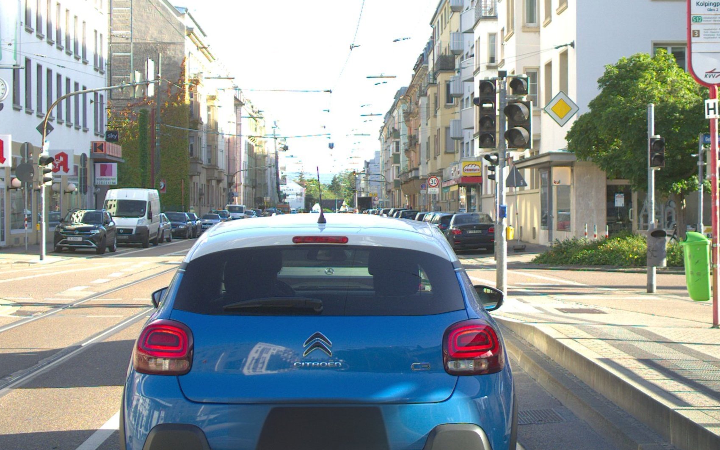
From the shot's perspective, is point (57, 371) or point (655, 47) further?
point (655, 47)

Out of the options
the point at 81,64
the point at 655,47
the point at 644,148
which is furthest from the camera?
the point at 81,64

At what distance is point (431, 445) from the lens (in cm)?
577

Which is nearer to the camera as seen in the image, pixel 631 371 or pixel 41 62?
pixel 631 371

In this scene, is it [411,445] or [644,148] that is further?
[644,148]

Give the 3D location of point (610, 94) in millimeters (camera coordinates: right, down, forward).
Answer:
(8300, -4311, 48134)

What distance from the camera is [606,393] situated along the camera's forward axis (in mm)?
10987

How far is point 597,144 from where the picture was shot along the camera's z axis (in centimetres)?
4114

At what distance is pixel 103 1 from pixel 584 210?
31328 millimetres

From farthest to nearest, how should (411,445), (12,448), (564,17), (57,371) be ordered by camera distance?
(564,17) → (57,371) → (12,448) → (411,445)

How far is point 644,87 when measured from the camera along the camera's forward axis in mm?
38939

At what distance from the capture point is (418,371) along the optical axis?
588 cm

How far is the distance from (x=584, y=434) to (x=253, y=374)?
4.45m

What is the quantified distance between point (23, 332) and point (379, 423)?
42.4 ft

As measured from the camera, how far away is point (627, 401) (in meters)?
10.2

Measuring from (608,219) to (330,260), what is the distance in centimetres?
4290

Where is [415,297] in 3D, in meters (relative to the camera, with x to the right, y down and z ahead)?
(0.23, 0.30, 5.97)

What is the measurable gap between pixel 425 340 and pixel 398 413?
1.08 feet

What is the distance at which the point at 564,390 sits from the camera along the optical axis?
1152cm

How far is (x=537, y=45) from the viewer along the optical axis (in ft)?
186

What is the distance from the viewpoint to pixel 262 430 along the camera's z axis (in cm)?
567

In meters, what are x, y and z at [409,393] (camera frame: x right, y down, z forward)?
(0.20, 0.67, 5.84)

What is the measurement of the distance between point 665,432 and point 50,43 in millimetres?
51903
